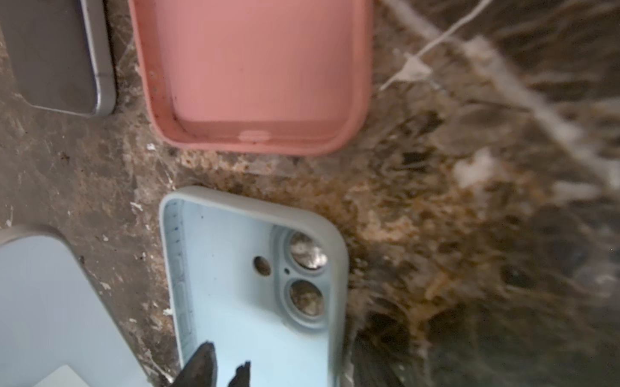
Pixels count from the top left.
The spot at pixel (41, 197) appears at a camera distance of 6.5in.
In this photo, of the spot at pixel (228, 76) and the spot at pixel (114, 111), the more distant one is the spot at pixel (114, 111).
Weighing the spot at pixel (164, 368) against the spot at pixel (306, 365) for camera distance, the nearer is the spot at pixel (306, 365).
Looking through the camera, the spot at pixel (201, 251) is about 4.5in away.
